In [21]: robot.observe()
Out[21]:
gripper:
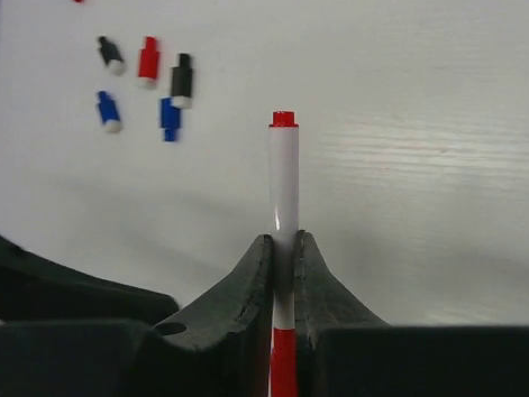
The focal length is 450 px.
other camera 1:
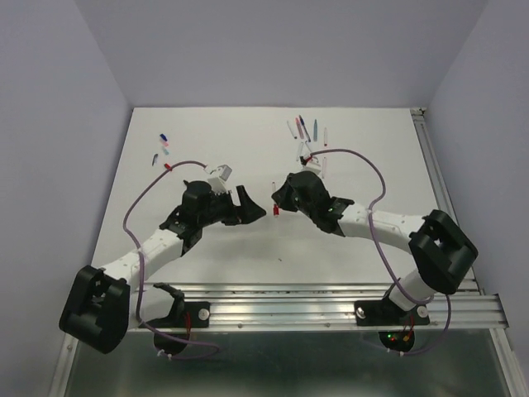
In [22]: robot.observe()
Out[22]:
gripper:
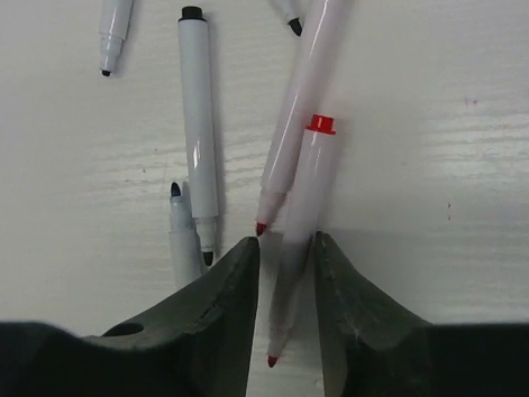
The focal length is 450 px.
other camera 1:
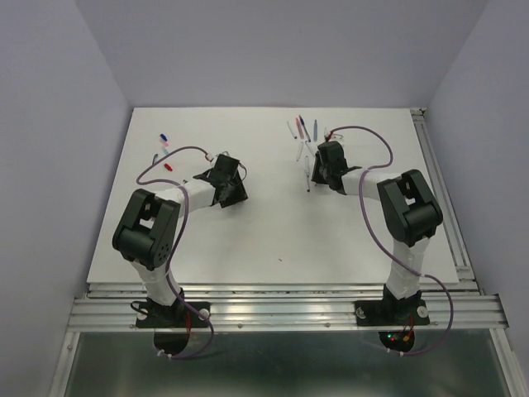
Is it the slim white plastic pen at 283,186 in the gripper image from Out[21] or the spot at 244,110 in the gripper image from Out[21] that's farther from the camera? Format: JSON {"estimate": "spot at 244,110 in the gripper image from Out[21]"}
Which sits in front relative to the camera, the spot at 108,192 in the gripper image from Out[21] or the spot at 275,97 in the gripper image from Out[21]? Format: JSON {"estimate": "spot at 275,97 in the gripper image from Out[21]"}
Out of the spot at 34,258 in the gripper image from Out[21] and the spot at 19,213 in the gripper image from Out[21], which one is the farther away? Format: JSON {"estimate": "spot at 19,213 in the gripper image from Out[21]"}
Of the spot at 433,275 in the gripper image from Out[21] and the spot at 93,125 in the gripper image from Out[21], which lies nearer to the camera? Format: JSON {"estimate": "spot at 433,275 in the gripper image from Out[21]"}
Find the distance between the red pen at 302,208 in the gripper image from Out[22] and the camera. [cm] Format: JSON {"estimate_cm": 15}
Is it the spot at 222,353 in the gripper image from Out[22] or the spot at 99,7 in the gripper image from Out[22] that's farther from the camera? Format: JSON {"estimate": "spot at 99,7 in the gripper image from Out[22]"}
